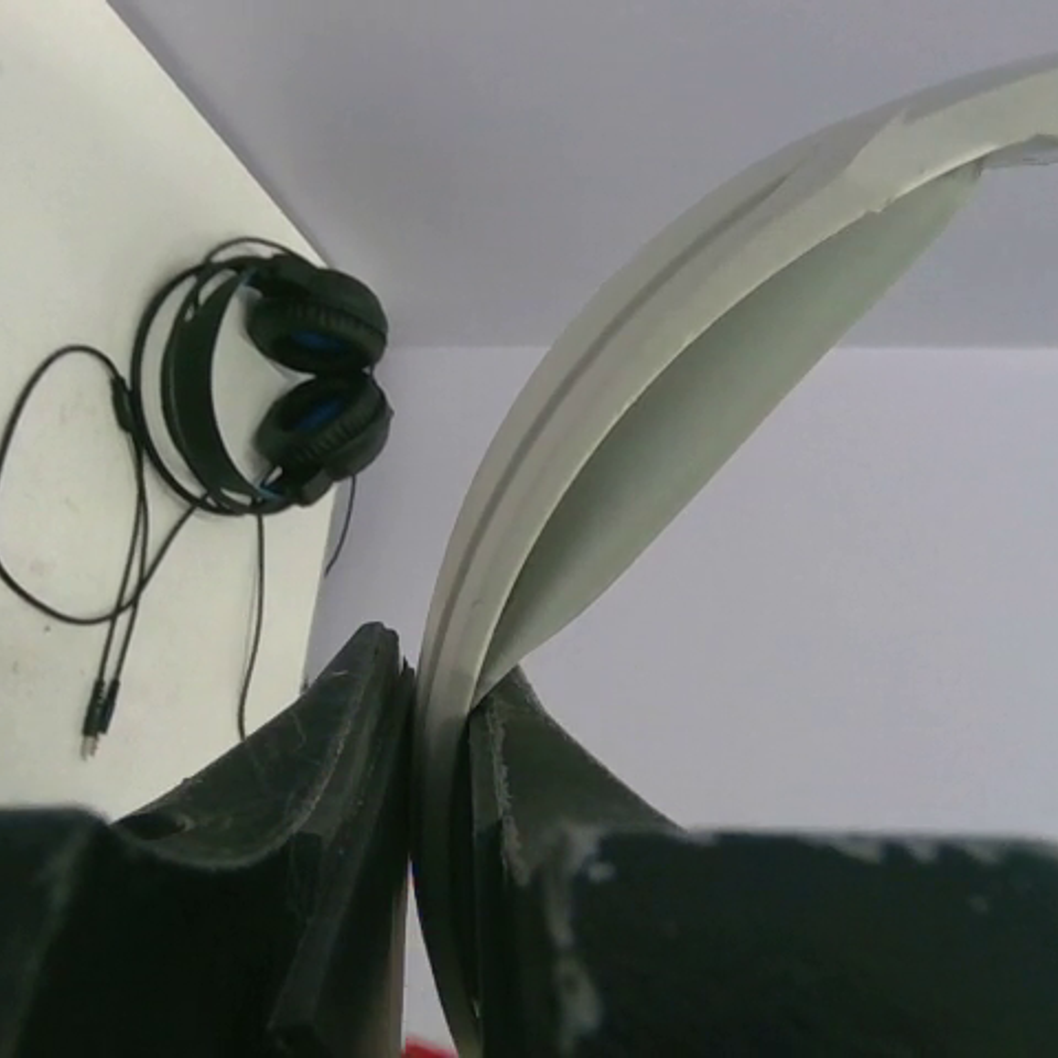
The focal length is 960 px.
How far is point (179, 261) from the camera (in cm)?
63.5
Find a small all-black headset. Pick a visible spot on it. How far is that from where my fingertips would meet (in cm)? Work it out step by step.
Where the fingertips would meet: pixel (437, 649), depth ~ 14.9 cm
Small all-black headset: pixel (316, 314), depth ~ 68.4 cm
Ahead = object depth - fingertip depth = 68.4 - 14.9 = 53.5 cm
Right of the fingertips ~ -10.6 cm
Down from the fingertips ~ -17.9 cm
Straight-line distance = sqrt(ahead**2 + right**2 + down**2) = sqrt(53.5**2 + (-10.6)**2 + (-17.9)**2) = 57.4 cm
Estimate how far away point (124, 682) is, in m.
0.607
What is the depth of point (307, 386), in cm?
75.4
